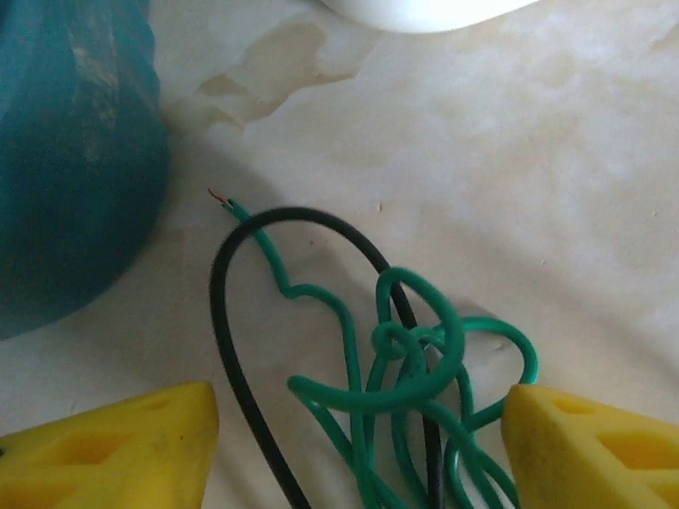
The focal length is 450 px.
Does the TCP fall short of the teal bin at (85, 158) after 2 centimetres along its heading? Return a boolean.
false
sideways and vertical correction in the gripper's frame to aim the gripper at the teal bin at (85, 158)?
The gripper should go 50 millimetres to the left and 50 millimetres up.
